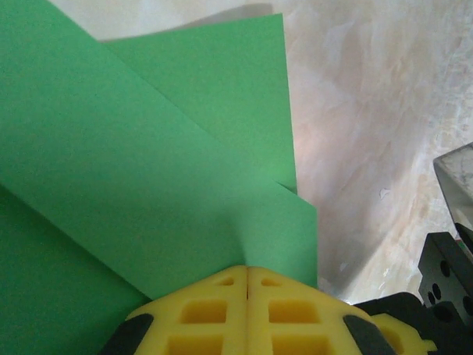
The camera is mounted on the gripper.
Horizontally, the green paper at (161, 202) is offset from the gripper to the left.
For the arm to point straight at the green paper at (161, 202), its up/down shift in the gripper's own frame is 36mm up.
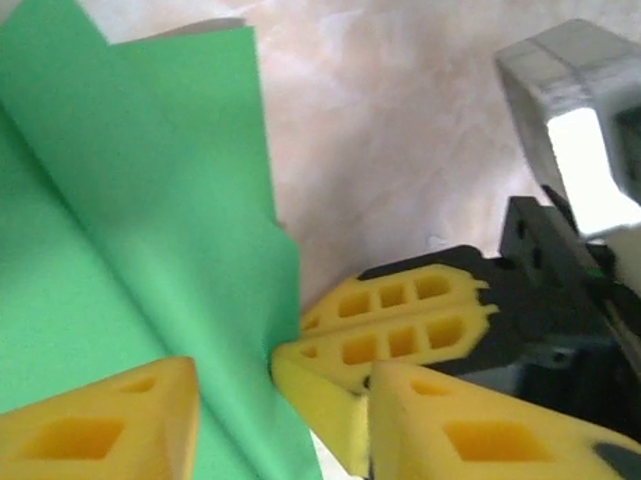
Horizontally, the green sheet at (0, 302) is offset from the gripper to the left.
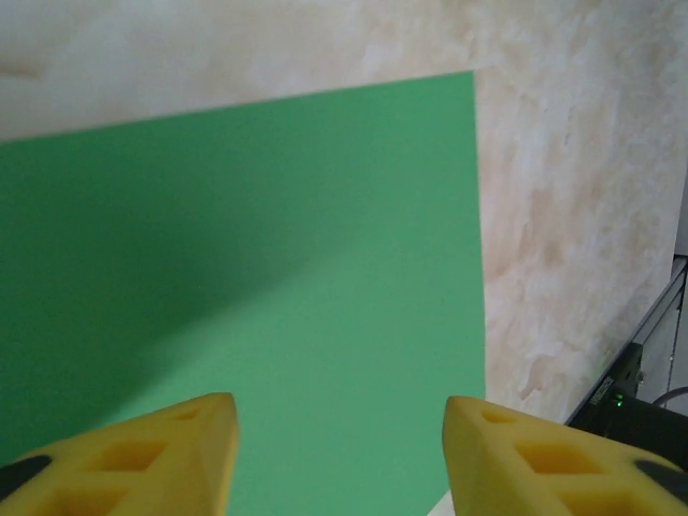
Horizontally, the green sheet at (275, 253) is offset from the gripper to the left.
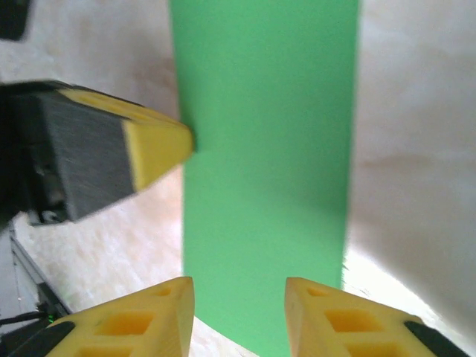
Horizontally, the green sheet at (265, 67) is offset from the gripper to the right.
